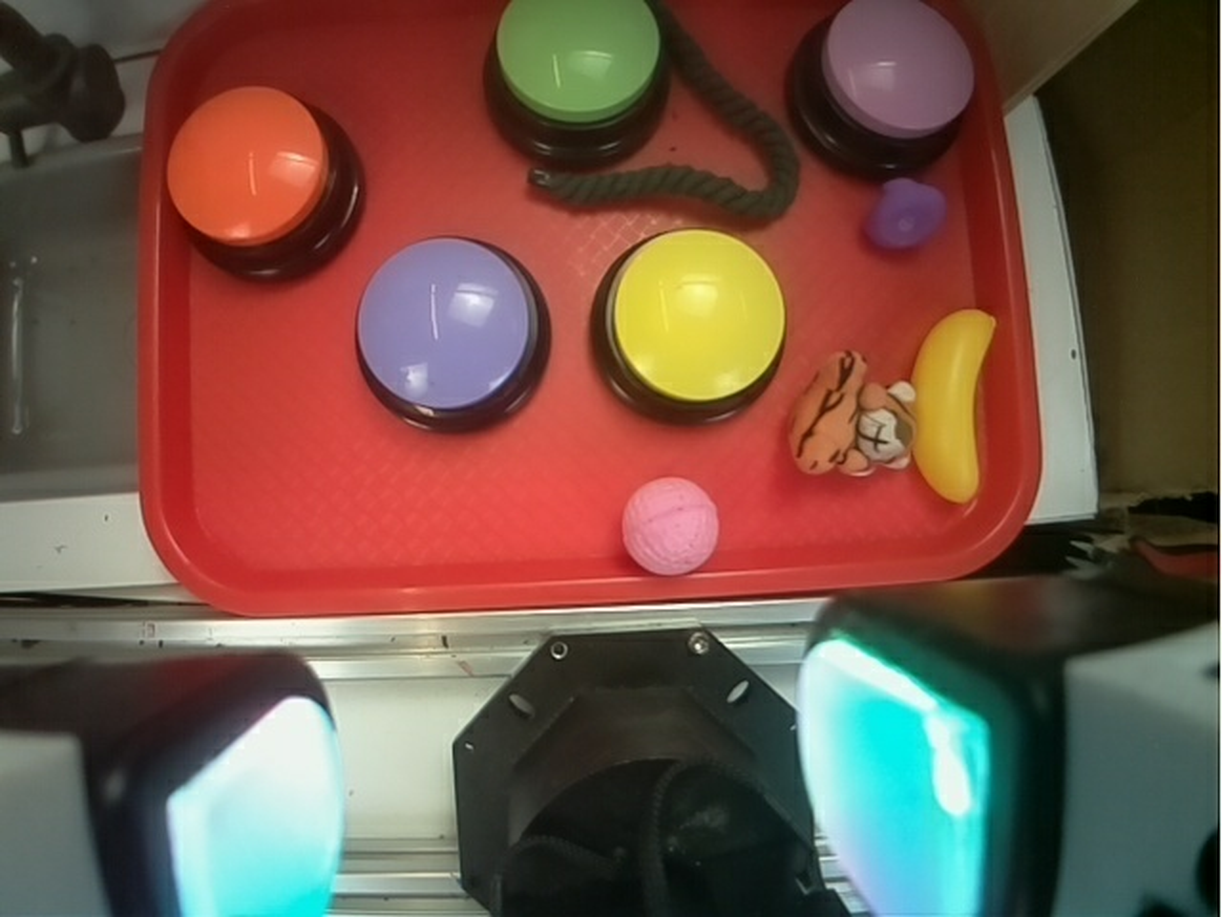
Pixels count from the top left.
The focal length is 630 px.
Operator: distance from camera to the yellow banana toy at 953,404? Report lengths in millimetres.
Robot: Looks like 271 millimetres.
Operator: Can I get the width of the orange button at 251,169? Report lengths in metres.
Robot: Somewhere near 0.071 metres.
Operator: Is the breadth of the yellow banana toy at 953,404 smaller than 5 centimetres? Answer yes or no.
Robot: Yes
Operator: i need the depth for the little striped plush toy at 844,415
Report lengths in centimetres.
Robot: 26.3 centimetres.
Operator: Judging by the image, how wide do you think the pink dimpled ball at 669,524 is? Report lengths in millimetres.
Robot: About 40 millimetres.
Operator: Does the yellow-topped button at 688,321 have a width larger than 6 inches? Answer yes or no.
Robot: No
